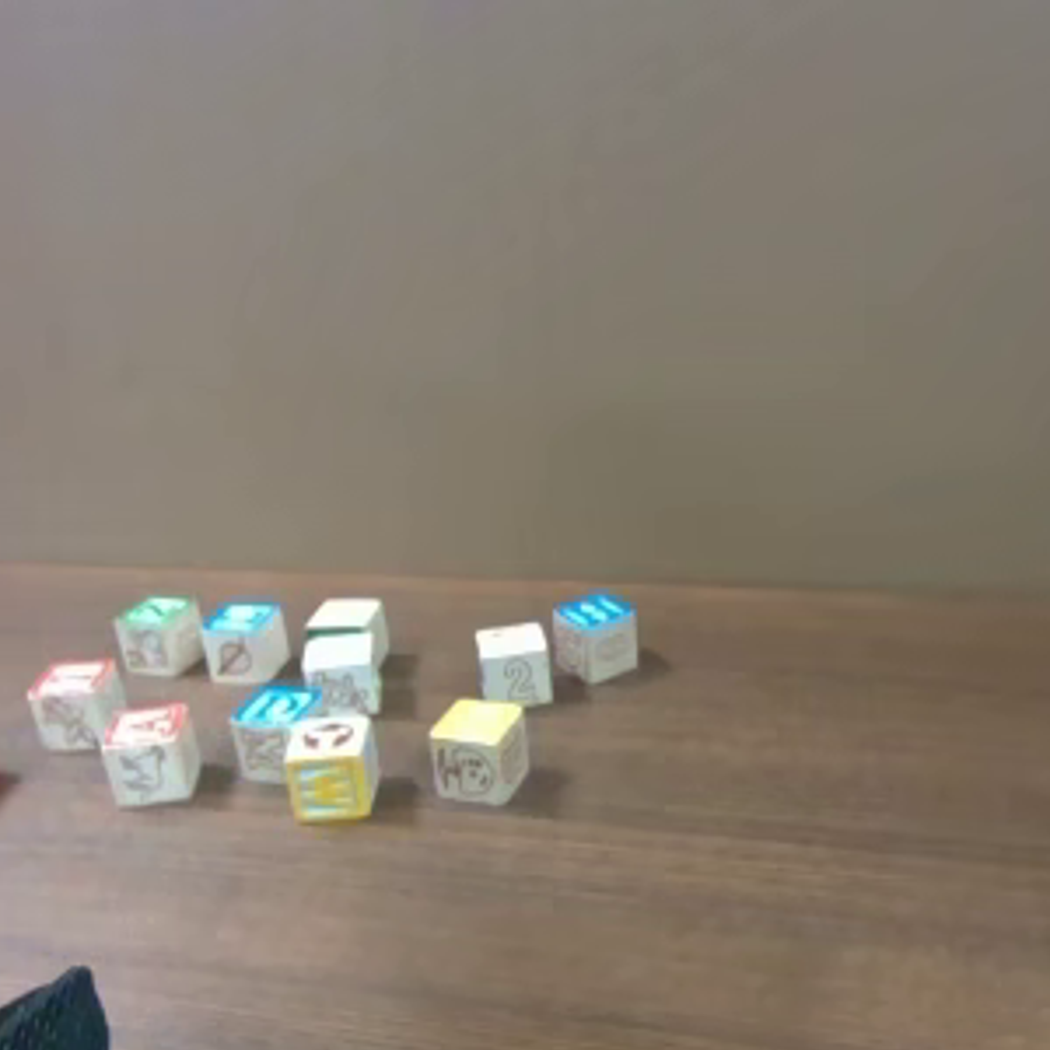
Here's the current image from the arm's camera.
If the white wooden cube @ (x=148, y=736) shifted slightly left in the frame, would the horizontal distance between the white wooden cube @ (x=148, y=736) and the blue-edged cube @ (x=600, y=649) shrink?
no

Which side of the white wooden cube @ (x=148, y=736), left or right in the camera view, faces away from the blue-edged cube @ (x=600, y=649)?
left

